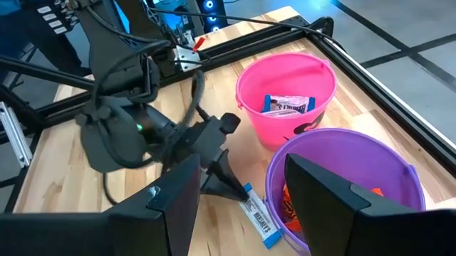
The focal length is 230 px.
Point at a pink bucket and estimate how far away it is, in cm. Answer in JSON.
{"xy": [292, 74], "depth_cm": 40.9}
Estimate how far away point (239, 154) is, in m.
0.419
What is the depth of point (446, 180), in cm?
31.9
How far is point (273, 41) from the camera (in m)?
0.592
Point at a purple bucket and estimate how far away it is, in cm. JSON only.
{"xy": [344, 150], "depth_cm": 28.9}
